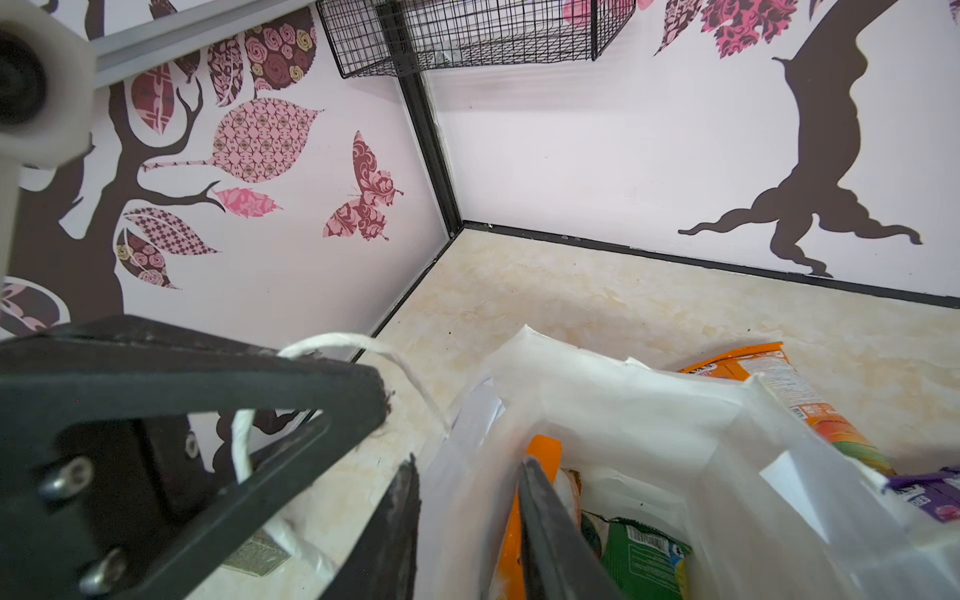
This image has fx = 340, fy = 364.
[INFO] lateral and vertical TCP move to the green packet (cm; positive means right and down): [15.4, 24.0]
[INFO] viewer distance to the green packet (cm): 29.0
